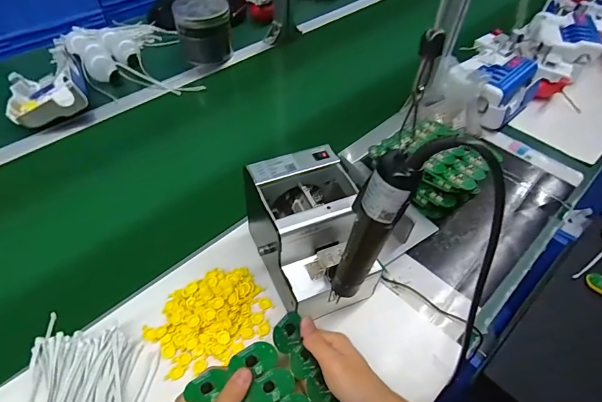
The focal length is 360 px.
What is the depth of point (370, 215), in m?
0.348
